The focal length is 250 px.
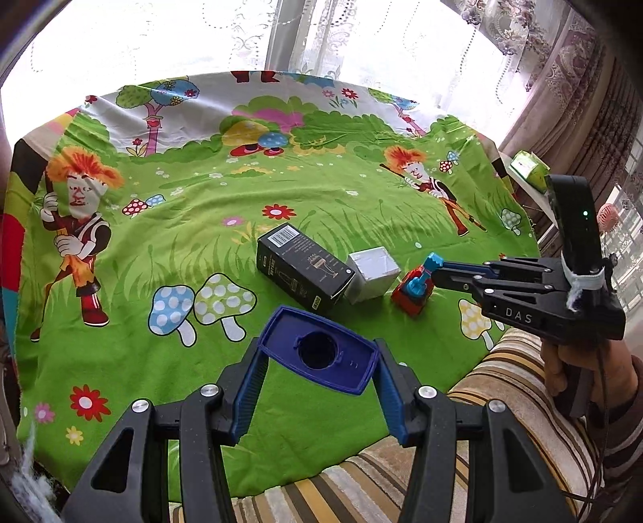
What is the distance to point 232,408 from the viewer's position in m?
0.068

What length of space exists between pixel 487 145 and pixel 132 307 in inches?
27.79

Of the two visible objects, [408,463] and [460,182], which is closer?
[408,463]

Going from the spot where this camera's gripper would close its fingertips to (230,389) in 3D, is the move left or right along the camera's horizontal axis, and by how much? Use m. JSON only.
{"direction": "left", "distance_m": 0.030}

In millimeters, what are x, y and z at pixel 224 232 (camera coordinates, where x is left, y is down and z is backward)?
(104, -52, -262)

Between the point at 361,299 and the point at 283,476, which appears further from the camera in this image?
the point at 361,299

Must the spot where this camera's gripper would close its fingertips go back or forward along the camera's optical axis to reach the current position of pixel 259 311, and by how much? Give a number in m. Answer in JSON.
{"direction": "forward", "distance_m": 0.084}

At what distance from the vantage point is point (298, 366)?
0.096 metres

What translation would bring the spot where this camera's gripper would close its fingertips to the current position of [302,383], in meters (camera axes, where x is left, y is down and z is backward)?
(0.012, 0.049, -0.055)

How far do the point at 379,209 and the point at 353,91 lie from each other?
0.389m

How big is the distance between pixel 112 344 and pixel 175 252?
0.117 metres

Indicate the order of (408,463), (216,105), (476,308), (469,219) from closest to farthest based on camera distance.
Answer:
(408,463) < (476,308) < (216,105) < (469,219)

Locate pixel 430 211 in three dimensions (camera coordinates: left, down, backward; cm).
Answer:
(-19.5, -11.5, -38.5)

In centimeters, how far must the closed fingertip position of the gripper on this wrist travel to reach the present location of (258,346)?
4.0

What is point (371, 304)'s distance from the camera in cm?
24.5

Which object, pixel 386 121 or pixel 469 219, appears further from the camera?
pixel 386 121

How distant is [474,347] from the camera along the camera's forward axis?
0.239 m

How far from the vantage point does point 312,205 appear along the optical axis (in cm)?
32.1

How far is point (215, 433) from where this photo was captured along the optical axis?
61 millimetres

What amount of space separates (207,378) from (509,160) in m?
1.007

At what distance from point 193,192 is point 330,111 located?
0.361 metres

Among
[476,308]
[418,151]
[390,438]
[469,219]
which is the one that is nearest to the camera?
[390,438]

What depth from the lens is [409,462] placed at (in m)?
0.124

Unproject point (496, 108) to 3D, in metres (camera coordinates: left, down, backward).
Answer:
(-0.636, -0.603, -0.542)

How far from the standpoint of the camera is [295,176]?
361mm

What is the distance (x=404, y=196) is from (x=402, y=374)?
0.374m

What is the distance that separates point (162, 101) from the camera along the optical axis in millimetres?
300
